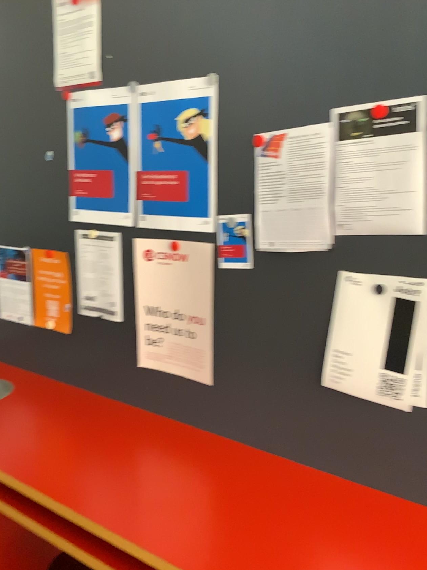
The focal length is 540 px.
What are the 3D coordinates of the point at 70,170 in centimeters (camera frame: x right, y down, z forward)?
(-47, -38, 179)

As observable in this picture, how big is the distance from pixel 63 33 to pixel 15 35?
10.2 inches

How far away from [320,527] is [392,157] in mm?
826

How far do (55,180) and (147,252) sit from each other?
0.47 m

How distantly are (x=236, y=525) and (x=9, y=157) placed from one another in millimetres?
1492

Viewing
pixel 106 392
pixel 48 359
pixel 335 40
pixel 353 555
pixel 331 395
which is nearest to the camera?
pixel 353 555

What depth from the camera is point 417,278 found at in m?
1.22

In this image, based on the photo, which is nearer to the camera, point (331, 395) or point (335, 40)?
point (335, 40)

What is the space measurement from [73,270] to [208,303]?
0.57 m

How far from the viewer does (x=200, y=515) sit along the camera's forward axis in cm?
124

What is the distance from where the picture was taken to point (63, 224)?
6.11 feet

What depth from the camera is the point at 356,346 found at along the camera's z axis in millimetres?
1325

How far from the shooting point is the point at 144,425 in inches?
66.1

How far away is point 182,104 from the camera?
1.50 m

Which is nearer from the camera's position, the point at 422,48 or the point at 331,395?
the point at 422,48

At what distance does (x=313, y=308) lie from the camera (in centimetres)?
138

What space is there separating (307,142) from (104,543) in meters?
1.05

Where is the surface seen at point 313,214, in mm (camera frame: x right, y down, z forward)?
(241, -172, 1320)

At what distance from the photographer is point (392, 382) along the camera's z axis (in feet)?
4.22

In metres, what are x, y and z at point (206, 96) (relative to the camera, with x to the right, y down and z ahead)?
(-0.02, -0.51, 1.46)

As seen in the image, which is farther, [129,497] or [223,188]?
[223,188]

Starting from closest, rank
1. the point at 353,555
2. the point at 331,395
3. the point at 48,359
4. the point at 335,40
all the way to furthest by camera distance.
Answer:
the point at 353,555, the point at 335,40, the point at 331,395, the point at 48,359

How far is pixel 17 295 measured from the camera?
208 centimetres
